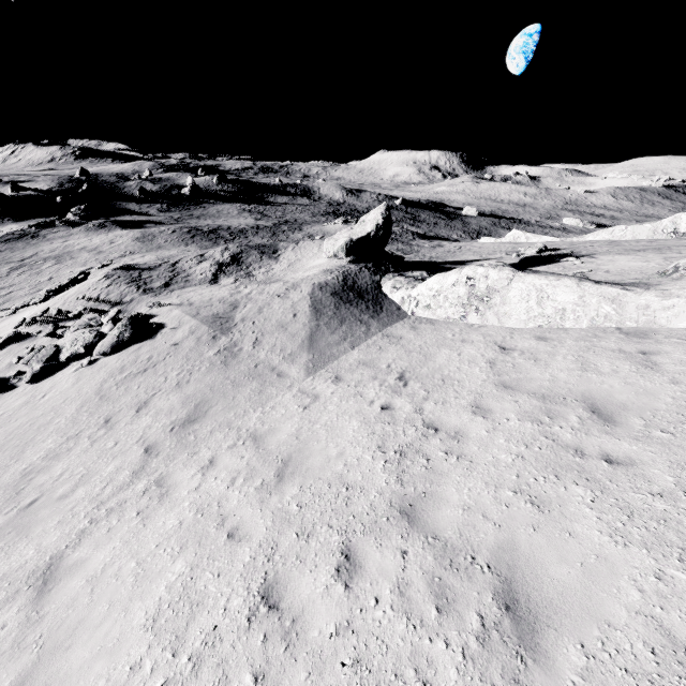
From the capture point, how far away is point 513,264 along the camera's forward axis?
23344 millimetres

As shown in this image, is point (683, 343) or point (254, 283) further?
point (254, 283)

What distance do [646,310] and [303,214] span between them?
76428 mm

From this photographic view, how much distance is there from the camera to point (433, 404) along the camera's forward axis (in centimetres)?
785

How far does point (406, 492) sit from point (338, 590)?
180cm

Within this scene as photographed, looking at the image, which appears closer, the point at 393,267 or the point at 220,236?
the point at 393,267

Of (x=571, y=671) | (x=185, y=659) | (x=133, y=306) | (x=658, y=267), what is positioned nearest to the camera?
(x=571, y=671)

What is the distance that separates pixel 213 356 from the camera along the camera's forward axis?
40.2 ft

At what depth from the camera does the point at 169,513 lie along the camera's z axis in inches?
254

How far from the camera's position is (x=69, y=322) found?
1755 cm

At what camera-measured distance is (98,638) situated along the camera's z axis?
4543mm

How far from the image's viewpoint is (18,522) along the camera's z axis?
7.19m

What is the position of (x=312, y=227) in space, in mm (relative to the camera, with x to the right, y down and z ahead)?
(-4971, -18750, 55812)

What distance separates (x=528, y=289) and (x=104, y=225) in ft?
187

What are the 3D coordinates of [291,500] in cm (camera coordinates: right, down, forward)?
(-92, 277, 605)

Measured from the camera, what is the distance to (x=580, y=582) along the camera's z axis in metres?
3.78

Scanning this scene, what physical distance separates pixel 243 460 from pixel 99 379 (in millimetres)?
8076

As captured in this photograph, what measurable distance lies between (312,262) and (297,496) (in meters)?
19.4

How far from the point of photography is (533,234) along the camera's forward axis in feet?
128

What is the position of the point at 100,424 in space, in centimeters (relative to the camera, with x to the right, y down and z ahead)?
(-708, 239, 1001)

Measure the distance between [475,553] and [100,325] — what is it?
17579 millimetres

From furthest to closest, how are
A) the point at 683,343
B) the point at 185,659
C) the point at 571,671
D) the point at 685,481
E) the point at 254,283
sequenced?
the point at 254,283, the point at 683,343, the point at 685,481, the point at 185,659, the point at 571,671

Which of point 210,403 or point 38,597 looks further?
point 210,403
